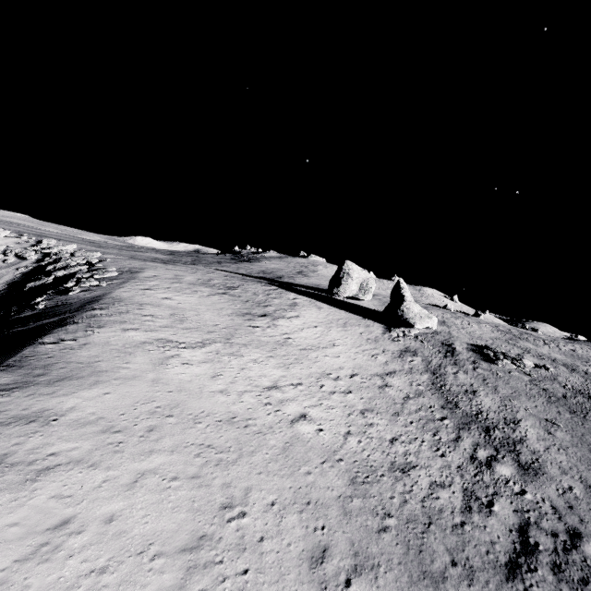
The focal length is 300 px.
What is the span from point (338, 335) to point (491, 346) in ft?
60.9

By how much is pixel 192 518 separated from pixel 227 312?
836 inches

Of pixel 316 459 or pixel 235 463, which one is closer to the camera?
pixel 235 463

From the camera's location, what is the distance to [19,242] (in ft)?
148

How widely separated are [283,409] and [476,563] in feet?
35.1

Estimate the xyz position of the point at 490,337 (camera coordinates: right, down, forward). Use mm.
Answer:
(27202, 5852, 41156)

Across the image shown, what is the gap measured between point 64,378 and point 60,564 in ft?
29.8

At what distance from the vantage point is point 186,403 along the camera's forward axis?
15.6 metres

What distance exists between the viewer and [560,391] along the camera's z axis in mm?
27312

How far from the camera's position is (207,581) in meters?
8.28

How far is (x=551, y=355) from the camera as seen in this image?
122ft

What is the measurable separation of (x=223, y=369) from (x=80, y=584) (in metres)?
12.8

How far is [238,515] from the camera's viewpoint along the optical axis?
10.6 meters

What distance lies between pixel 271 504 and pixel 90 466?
22.0 ft

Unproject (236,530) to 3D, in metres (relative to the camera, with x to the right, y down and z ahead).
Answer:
(-1.99, 7.97, 10.02)

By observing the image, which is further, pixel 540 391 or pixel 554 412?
pixel 540 391

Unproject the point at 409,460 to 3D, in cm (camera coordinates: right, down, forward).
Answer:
(642, 927, 1662)

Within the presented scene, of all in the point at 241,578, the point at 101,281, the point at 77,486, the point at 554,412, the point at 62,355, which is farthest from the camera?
the point at 101,281

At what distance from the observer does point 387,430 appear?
18.8 metres

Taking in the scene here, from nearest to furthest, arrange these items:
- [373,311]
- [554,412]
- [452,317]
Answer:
[554,412] → [373,311] → [452,317]

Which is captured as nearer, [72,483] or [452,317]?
[72,483]

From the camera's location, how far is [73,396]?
1331 cm

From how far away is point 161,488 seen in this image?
10570 mm
